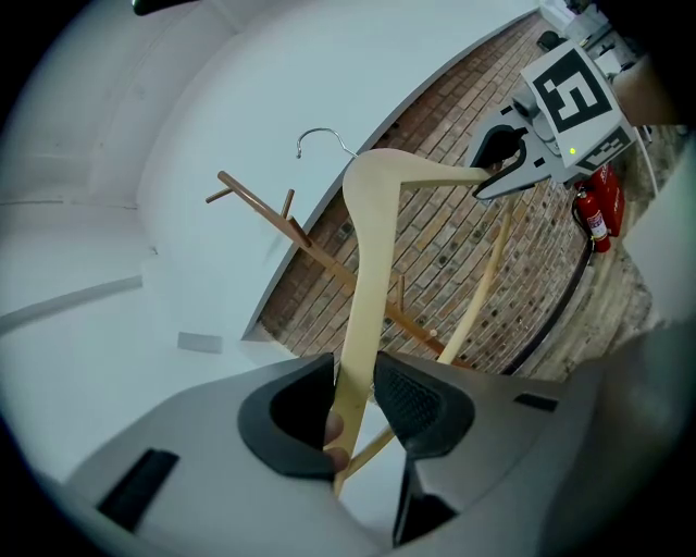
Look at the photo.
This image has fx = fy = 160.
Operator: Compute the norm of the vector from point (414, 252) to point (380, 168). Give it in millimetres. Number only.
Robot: 570
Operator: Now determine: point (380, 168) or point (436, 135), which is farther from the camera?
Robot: point (436, 135)
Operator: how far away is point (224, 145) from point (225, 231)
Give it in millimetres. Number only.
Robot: 413
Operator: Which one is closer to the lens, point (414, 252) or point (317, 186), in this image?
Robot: point (317, 186)
